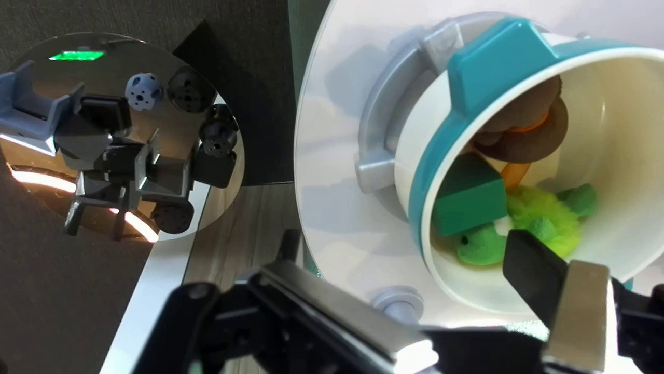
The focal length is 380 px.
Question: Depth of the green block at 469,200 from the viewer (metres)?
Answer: 0.181 m

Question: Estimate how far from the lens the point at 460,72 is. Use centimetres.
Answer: 12.7 cm

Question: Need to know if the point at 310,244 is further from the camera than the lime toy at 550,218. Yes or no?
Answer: yes

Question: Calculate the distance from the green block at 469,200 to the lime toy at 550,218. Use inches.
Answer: 1.8 in

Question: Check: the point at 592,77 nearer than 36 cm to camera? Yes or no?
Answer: yes

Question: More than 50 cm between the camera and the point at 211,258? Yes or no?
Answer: yes

